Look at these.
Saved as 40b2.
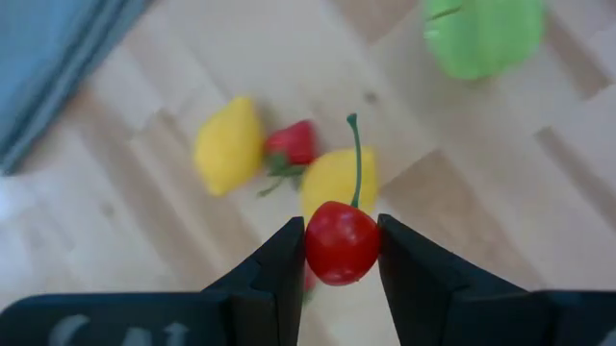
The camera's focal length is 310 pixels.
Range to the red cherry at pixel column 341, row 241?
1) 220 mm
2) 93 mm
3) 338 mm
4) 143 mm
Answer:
2
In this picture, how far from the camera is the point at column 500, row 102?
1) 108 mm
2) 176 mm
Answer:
2
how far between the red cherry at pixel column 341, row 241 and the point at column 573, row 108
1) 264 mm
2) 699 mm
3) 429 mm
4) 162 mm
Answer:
4
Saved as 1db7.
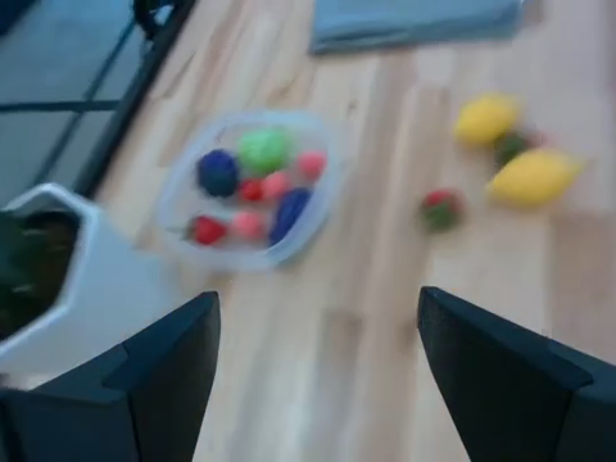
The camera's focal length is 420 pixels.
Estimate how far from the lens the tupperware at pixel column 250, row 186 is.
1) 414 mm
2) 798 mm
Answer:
1
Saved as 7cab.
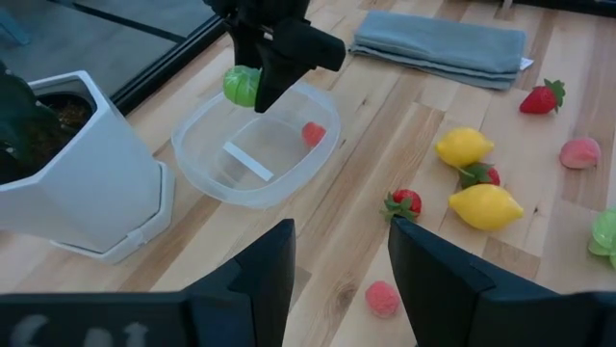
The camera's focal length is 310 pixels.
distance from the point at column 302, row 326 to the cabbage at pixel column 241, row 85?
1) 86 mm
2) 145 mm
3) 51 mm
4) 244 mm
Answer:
4
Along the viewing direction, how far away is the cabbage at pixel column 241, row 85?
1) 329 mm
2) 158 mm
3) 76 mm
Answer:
1
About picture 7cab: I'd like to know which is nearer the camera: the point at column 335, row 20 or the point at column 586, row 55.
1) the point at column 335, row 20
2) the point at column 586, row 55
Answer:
2
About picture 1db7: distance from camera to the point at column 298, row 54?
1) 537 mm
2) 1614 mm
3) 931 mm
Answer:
1
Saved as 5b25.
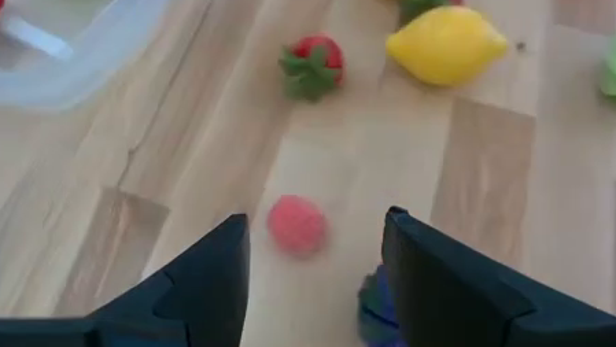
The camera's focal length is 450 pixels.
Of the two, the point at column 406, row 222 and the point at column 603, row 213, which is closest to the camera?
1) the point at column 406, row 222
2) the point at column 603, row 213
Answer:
1
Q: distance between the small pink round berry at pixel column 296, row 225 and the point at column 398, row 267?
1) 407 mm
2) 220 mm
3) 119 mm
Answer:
3
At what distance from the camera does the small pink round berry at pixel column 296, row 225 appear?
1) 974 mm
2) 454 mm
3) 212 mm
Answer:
3
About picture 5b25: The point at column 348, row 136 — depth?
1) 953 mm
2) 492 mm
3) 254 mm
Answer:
3
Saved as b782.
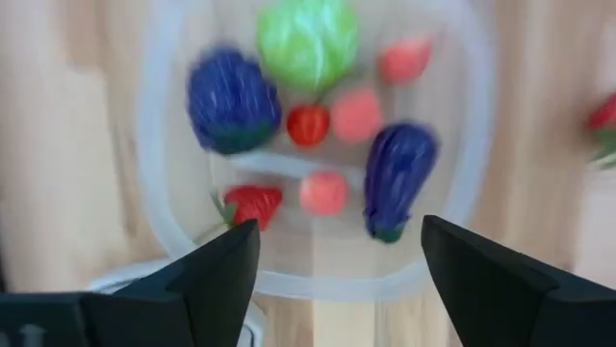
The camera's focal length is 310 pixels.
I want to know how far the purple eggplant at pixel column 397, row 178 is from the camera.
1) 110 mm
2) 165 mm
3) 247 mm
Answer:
2
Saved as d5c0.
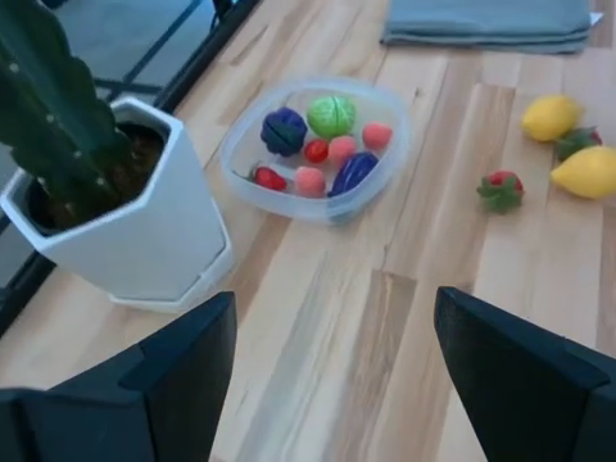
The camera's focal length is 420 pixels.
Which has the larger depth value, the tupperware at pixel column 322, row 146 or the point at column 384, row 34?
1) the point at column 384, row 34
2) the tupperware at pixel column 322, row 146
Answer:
1
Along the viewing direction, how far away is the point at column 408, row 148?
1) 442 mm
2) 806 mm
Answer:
1
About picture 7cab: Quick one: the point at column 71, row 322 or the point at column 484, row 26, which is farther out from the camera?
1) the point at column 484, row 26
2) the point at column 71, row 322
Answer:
1
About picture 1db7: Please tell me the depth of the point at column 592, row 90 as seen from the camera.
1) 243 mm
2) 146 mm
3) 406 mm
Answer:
3
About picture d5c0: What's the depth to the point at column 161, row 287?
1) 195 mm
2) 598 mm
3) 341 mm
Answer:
3
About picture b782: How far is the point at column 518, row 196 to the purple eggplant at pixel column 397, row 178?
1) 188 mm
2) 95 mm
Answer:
2
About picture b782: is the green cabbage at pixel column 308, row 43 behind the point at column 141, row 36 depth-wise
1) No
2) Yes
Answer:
1
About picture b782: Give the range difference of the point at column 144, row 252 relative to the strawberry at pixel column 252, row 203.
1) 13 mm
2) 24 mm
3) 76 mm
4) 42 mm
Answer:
4
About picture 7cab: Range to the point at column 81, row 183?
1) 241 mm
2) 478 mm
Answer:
1
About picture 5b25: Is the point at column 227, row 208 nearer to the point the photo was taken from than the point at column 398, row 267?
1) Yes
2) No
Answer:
2
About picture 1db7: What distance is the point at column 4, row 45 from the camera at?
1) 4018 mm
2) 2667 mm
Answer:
2
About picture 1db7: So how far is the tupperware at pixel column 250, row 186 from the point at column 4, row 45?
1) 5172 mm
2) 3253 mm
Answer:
2
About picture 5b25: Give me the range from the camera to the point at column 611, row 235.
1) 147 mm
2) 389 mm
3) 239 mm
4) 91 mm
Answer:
3
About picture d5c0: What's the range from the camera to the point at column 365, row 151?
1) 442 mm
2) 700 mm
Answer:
1
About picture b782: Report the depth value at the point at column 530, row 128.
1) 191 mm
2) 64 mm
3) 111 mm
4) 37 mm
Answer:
1
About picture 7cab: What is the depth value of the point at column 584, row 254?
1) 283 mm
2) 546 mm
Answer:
1
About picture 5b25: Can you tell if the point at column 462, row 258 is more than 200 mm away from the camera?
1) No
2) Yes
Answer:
1
